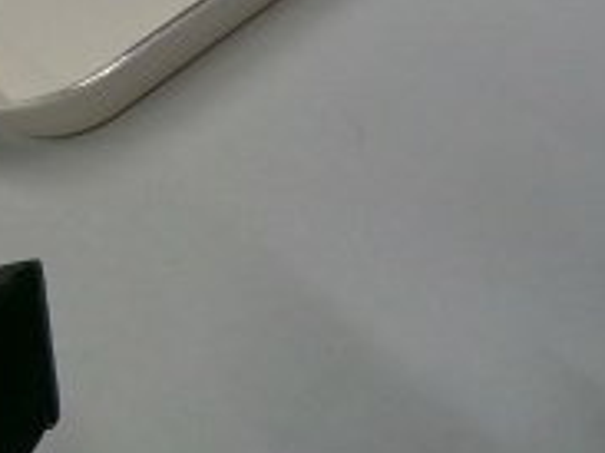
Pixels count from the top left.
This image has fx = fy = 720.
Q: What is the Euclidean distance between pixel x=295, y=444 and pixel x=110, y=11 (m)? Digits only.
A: 0.142
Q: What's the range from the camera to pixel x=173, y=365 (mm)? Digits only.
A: 143
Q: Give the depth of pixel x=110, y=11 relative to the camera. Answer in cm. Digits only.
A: 21.1
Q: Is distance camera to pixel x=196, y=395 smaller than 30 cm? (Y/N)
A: Y
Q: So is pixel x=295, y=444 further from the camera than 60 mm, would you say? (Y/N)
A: Y
